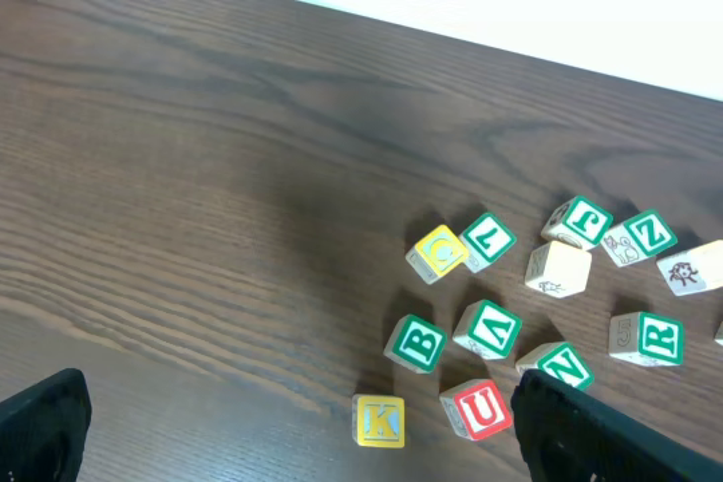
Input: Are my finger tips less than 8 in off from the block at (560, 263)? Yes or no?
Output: No
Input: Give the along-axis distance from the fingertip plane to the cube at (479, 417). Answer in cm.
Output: 13.0 cm
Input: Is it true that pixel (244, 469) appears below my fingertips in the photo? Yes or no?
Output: Yes
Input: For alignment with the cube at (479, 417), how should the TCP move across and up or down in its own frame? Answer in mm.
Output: 117 mm right, 151 mm down
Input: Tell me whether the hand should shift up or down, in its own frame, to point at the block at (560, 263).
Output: Down
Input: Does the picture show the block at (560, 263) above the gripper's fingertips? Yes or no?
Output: Yes
